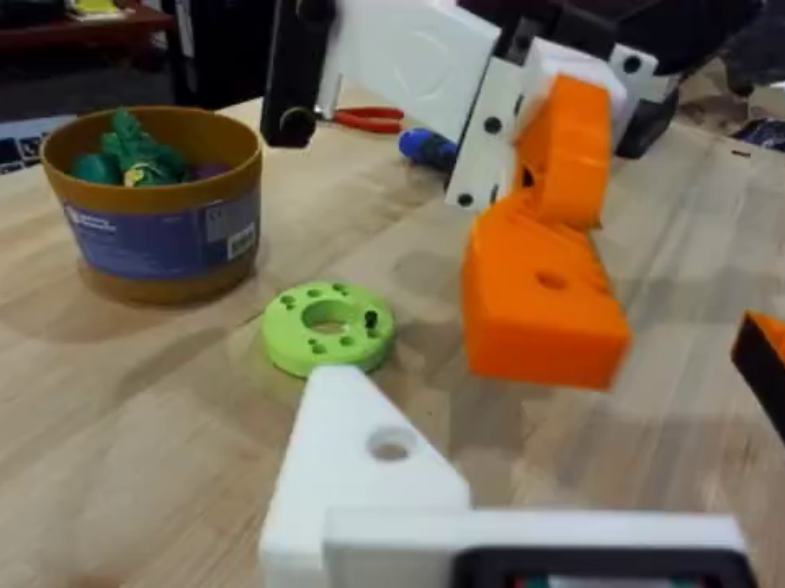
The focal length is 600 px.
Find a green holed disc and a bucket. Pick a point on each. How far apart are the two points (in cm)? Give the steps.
Green holed disc: at (329, 325), depth ~ 42.4 cm
Bucket: at (165, 237), depth ~ 38.3 cm
Difference in the image plane ~ 11.2 cm
Depth difference = 42.4 - 38.3 = 4.1 cm
Distance = sqrt(difference in the image plane**2 + depth difference**2) = sqrt(11.2**2 + 4.1**2) = 11.9 cm
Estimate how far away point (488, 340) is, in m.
0.143
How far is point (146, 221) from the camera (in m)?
0.372
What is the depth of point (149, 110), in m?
0.458
